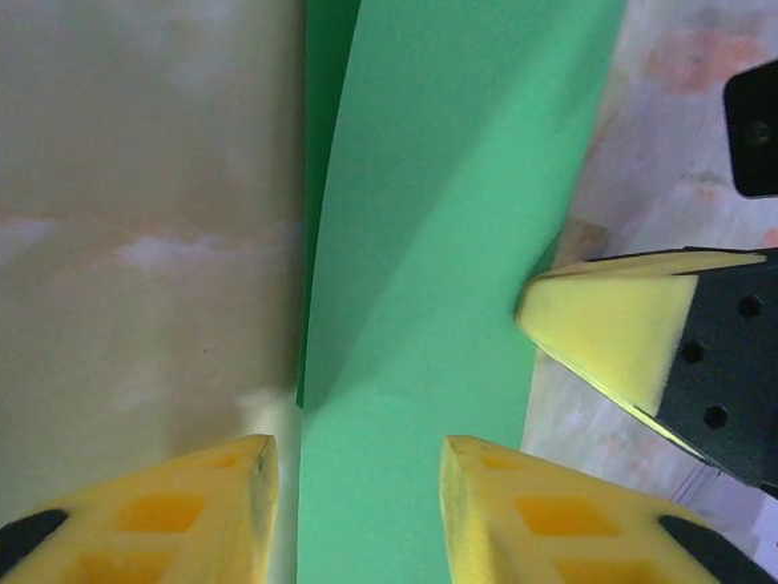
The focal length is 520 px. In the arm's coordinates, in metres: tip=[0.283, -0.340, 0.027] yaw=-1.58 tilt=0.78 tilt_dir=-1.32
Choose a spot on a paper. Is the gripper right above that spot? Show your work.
Paper: pixel (459, 212)
Going straight down, the gripper lands at: (310, 396)
Gap right in the picture ≈ 0.044 m
Gap up in the picture ≈ 0.031 m
Picture right, in the arm's axes = (cos(yaw), sin(yaw)) = (cos(-1.58), sin(-1.58)) = (-0.009, -1.000)
Picture up, in the arm's axes = (-sin(yaw), cos(yaw)) = (1.000, -0.009)
Move = gap right × picture right + gap up × picture up = 0.044 × (-0.009, -1.000) + 0.031 × (1.000, -0.009) = (0.031, -0.044) m
Target = tip + move = (0.283, -0.340) + (0.031, -0.044) = (0.314, -0.384) m
Distance to move = √(0.031² + (-0.044)²) = 0.054 m
Lined up (within 0.02 m)? 0.054 ≥ 0.02, so no
